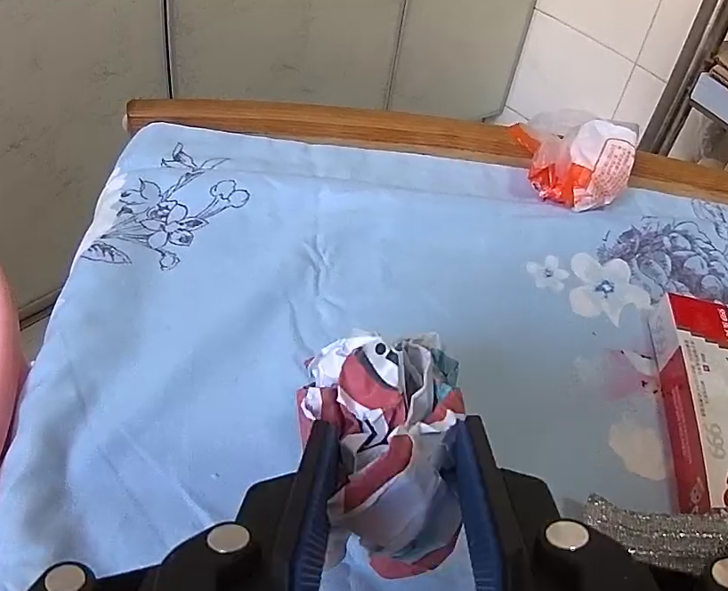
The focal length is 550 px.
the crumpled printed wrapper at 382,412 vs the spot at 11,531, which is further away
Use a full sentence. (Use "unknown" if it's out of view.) Of the two, the crumpled printed wrapper at 382,412 and the spot at 11,531, the farther is the spot at 11,531.
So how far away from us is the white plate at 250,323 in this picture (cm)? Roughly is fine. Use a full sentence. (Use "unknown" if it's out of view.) unknown
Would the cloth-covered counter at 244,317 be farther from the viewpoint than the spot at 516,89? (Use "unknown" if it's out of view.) No.
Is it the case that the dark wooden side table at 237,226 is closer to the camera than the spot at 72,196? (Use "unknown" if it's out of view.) unknown
